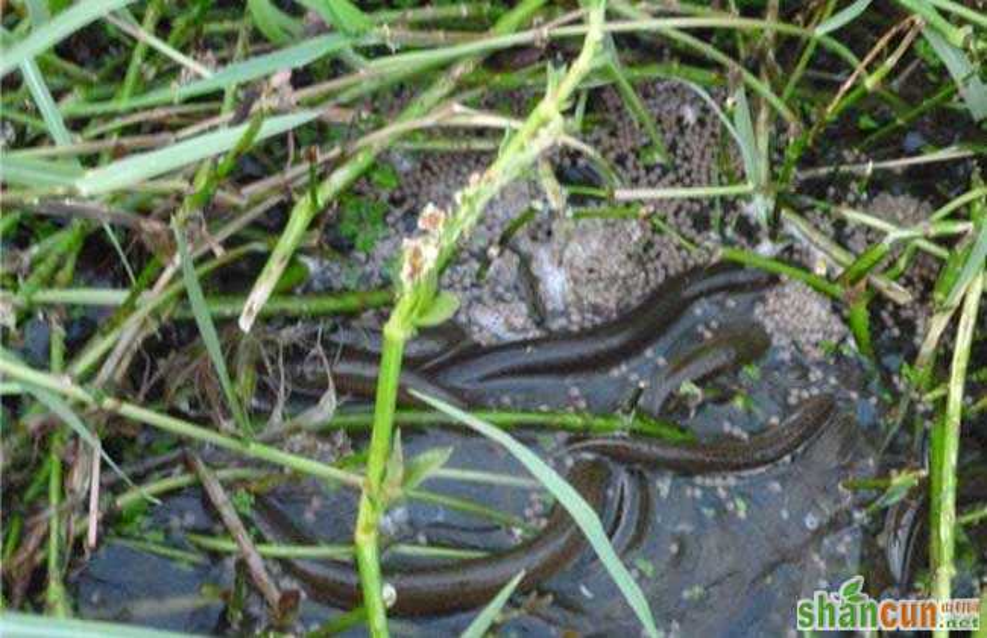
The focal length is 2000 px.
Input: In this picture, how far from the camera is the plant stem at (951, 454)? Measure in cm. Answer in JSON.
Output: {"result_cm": 88.1}
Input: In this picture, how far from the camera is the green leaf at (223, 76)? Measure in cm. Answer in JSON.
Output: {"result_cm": 83.4}
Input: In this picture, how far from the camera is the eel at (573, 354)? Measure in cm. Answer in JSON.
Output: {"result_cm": 95.4}
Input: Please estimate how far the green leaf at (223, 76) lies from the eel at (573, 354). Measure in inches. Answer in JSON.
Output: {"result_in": 8.9}
